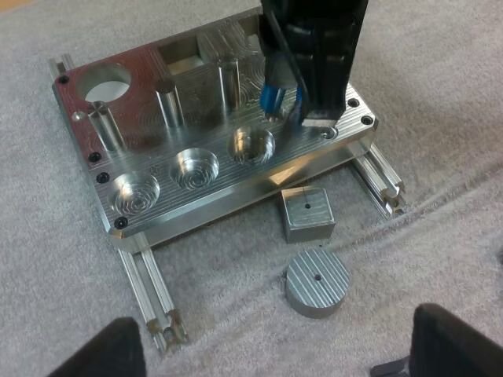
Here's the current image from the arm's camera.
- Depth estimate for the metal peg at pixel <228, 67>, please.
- 39.2 centimeters.
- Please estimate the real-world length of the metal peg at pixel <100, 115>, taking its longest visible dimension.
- 4.5 centimeters.
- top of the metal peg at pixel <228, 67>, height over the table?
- 10.1 centimeters.
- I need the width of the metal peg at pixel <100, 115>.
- 1.7 centimeters.
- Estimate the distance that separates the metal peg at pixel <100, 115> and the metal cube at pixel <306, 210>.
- 18.2 centimeters.
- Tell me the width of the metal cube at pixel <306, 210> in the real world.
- 4.0 centimeters.
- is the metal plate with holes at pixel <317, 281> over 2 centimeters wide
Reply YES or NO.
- YES.
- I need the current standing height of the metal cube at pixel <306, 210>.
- 2.9 centimeters.
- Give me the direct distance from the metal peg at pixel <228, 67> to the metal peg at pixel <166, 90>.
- 5.4 centimeters.
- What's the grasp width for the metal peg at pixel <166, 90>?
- 1.6 centimeters.
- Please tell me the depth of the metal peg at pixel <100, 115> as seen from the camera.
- 36.7 centimeters.
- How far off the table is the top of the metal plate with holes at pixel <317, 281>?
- 3.0 centimeters.
